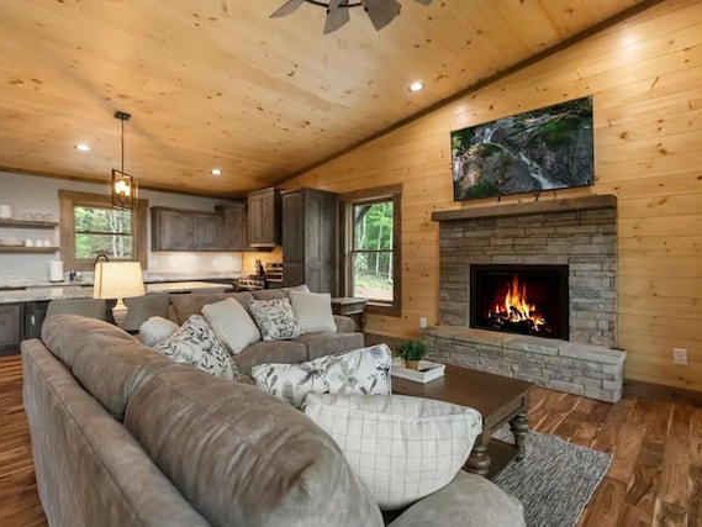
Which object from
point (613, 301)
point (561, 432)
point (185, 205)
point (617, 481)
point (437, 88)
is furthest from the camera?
point (185, 205)

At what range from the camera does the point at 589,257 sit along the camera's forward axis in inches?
146

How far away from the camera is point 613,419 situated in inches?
120

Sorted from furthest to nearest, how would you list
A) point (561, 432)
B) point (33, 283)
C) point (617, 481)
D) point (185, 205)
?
1. point (185, 205)
2. point (33, 283)
3. point (561, 432)
4. point (617, 481)

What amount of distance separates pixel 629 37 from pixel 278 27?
3067mm

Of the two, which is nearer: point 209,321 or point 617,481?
point 617,481

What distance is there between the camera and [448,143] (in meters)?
4.72

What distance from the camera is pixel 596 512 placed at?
6.33 feet

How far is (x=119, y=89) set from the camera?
372cm

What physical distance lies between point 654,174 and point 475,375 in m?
2.51

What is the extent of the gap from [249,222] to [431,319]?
343 cm

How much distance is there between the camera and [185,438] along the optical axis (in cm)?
83

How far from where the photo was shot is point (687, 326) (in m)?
3.34

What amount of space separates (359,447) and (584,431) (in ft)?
8.29

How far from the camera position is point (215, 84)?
3.83 meters

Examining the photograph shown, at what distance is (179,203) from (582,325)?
20.5ft

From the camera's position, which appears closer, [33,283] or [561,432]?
[561,432]

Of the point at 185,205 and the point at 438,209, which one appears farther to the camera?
the point at 185,205

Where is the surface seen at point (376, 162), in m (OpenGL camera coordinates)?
(0.35, 1.37, -5.45)

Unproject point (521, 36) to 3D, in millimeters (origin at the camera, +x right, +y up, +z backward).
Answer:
(1577, 2103, -3735)

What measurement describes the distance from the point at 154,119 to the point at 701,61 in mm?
5067

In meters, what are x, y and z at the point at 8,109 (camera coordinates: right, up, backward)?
(-3.30, 1.49, -3.88)

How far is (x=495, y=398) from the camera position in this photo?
2.14 m
